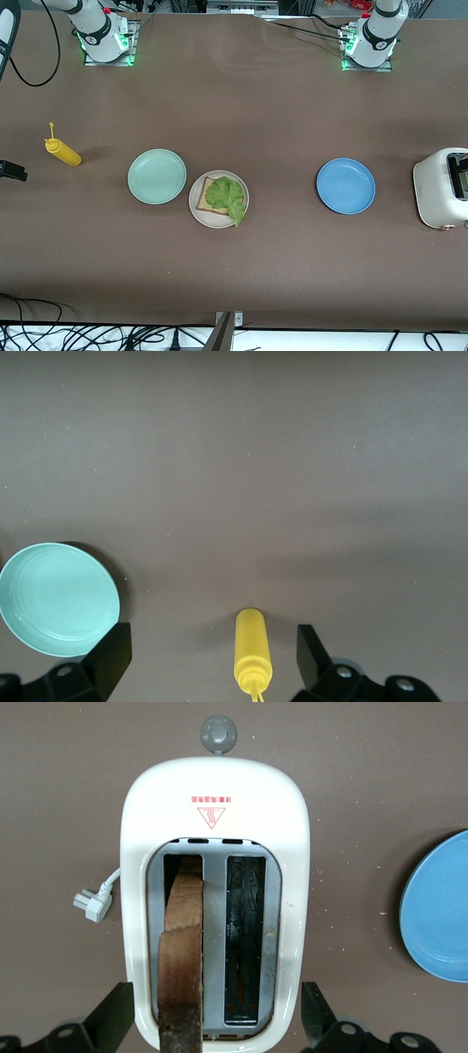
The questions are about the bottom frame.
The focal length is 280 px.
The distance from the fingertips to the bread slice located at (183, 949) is 2.0in.
